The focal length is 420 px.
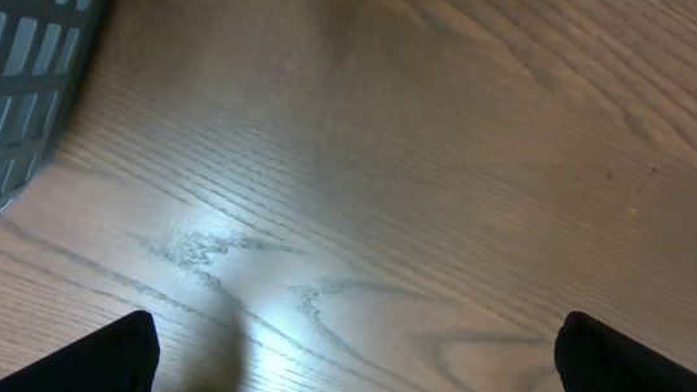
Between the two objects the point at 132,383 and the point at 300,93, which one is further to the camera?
the point at 300,93

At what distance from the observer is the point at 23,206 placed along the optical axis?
28.2 cm

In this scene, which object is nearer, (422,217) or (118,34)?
(118,34)

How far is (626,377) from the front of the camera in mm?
72

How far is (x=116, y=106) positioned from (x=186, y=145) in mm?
49

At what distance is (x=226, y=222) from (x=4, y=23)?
0.560 feet

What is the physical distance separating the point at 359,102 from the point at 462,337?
0.208 m

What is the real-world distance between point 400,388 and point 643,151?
0.893ft

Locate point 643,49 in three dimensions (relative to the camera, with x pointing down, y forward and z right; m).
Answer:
(-0.108, 0.300, 0.218)

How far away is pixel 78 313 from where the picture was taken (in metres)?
0.305

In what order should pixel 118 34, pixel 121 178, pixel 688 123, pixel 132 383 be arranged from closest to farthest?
pixel 132 383, pixel 118 34, pixel 121 178, pixel 688 123

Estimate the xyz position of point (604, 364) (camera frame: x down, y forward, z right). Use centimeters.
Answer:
(3.1, 7.7, 4.8)

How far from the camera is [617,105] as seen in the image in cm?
30.8

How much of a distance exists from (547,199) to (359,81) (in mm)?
172

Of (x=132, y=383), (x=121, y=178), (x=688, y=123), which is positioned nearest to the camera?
(x=132, y=383)

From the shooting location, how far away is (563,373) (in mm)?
94

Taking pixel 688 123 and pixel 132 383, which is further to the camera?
pixel 688 123

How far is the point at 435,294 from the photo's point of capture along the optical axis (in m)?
0.332

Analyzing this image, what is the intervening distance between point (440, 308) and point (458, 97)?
16.5 centimetres

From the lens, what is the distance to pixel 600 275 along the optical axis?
13.53 inches

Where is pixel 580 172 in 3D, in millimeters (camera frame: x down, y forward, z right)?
(-19, 319, 179)

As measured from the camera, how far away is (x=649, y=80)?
0.306m

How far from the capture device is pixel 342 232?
311mm
